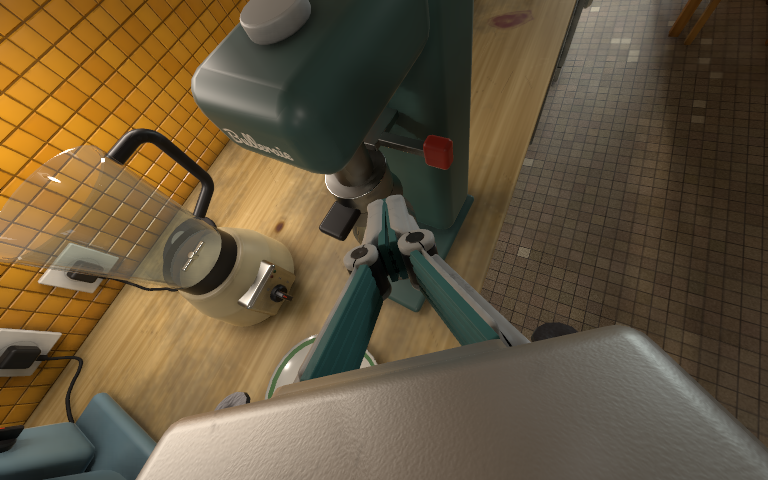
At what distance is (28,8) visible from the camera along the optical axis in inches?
16.20

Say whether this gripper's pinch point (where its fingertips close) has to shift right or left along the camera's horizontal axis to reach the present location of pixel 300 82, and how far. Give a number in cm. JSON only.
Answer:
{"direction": "left", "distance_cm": 4.1}

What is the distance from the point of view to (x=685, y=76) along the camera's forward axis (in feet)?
4.76

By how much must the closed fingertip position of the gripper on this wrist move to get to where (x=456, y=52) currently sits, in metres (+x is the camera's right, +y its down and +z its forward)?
(0.053, -0.139, 0.044)

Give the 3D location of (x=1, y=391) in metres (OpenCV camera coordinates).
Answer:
(-0.702, 0.278, 0.500)

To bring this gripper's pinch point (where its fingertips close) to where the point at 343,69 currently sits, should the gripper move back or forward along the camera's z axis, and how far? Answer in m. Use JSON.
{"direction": "back", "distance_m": 0.043}

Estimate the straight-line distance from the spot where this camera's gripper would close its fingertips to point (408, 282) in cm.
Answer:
28.0

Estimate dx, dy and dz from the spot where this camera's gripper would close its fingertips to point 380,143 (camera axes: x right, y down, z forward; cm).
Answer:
(-0.7, -7.5, 6.9)

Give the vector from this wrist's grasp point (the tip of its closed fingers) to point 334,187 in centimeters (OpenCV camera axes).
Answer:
(-4.9, -3.7, 7.2)

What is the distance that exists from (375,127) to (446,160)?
75 mm

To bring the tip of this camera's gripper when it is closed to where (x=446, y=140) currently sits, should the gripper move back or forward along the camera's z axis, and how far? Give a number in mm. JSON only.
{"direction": "forward", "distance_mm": 35}

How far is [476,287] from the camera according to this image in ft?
1.39

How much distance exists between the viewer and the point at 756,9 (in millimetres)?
1503

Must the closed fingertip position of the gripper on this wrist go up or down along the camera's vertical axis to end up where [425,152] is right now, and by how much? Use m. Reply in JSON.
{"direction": "up", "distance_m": 0.060}

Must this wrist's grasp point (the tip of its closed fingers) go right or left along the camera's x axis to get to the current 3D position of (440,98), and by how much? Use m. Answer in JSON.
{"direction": "right", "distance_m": 0.043}

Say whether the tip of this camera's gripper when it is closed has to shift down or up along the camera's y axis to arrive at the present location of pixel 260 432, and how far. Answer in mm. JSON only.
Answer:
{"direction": "down", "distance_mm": 45}

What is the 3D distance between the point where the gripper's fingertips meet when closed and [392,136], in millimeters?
101

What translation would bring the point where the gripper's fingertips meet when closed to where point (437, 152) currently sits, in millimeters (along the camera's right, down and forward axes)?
(37, -57, 38)
